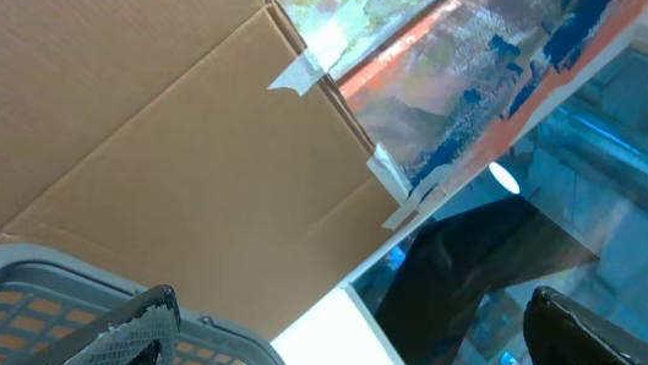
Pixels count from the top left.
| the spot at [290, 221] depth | 27.6 in |
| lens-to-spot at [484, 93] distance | 29.4 in |
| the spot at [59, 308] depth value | 16.0 in |
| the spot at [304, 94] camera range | 21.8 in |
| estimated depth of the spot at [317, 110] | 22.9 in |
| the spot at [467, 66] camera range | 26.8 in |
